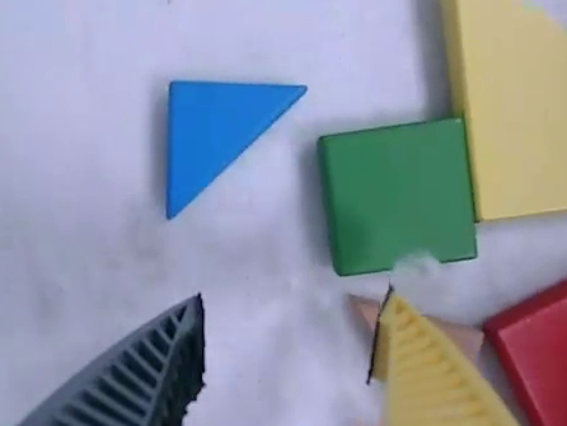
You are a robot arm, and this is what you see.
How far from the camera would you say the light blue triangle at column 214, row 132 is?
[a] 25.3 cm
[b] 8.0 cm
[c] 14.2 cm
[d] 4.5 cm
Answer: [c] 14.2 cm
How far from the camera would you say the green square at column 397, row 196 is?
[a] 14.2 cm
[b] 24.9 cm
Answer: [a] 14.2 cm
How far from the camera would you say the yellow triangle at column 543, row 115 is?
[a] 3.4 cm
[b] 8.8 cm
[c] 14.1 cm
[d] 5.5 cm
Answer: [c] 14.1 cm
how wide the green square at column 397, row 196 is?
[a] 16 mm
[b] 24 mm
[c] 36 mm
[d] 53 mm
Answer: [c] 36 mm
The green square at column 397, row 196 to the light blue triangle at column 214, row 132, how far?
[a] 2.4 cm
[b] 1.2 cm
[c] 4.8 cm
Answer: [c] 4.8 cm
